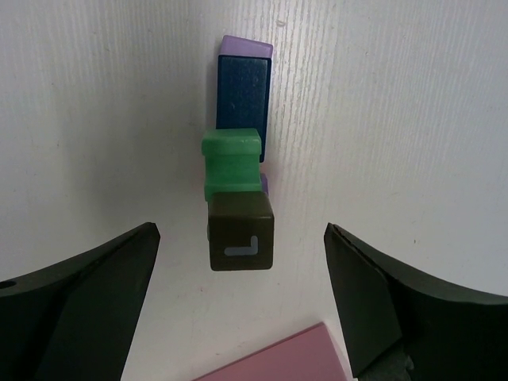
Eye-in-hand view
The way the green stepped block at (232, 151) must go, vertically in the frame, to land at the lilac block at (233, 45) is up.
The move from the dark blue brick at (244, 75) to the green stepped block at (232, 151) in camera left/right, up/down and forward/back is 6mm left, 44mm down and 14mm back.
